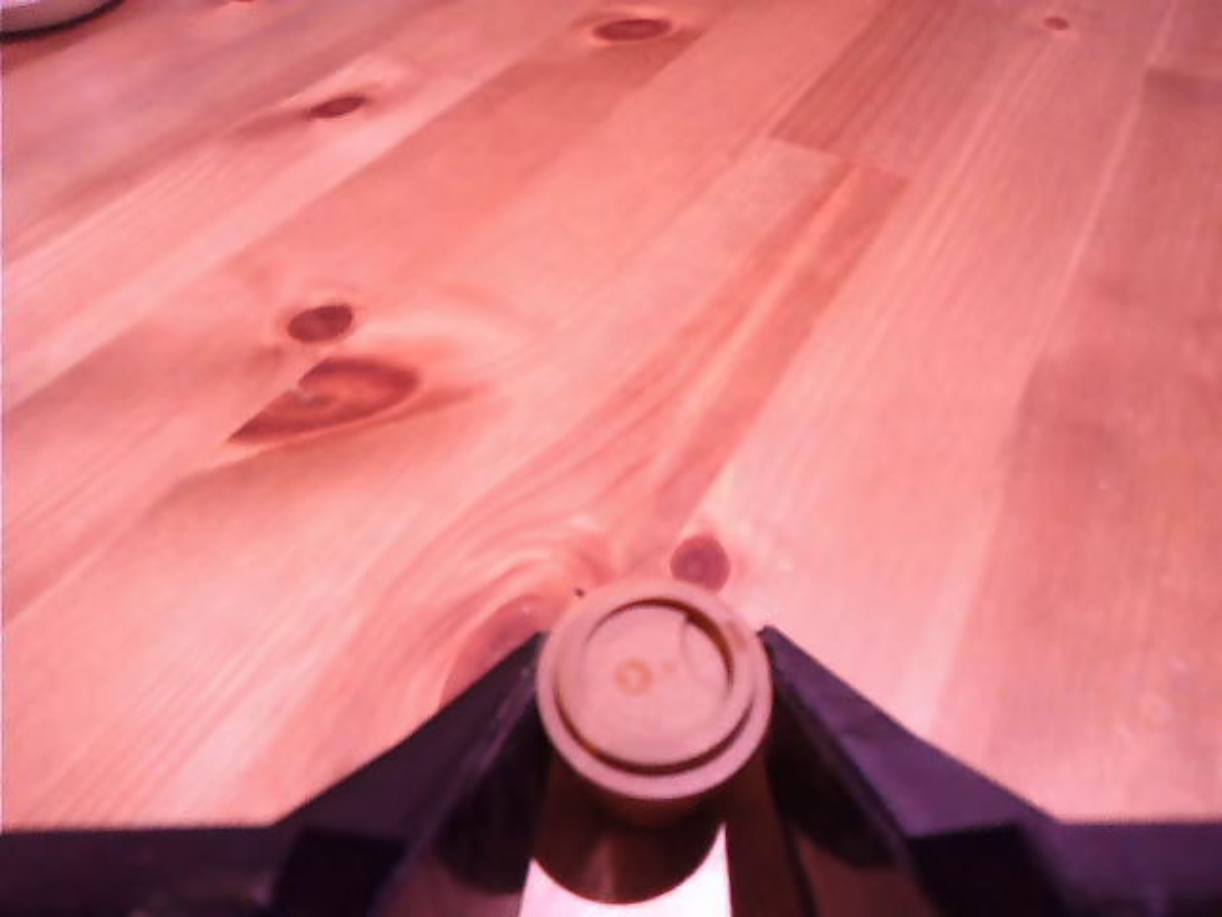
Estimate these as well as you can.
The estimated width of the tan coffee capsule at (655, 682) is 1.1 inches.
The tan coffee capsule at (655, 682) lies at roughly 4.2 inches from the camera.
